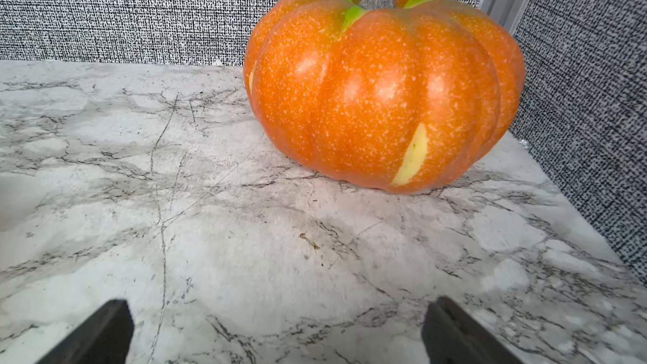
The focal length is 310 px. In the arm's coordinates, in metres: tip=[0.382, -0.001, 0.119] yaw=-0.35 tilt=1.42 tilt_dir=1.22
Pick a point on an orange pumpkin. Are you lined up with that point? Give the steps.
Orange pumpkin: pixel (380, 88)
Going straight down, the gripper lands: below the picture
Error right in the picture: about 0.060 m
Error up in the picture: about 0.125 m
Picture right, in the arm's axes = (cos(yaw), sin(yaw)) = (cos(-0.35), sin(-0.35)) = (0.939, -0.343)
Picture up, in the arm's axes = (-sin(yaw), cos(yaw)) = (0.343, 0.939)
Move = error right * picture right + error up * picture up = 0.060 * (0.939, -0.343) + 0.125 * (0.343, 0.939) = (0.099, 0.097) m
Goal = tip + move = (0.382, -0.001) + (0.099, 0.097) = (0.481, 0.096) m
Length of the move = sqrt(0.099^2 + 0.097^2) = 0.139 m
Lined up (within 0.02 m)? 0.139 >= 0.02, so no
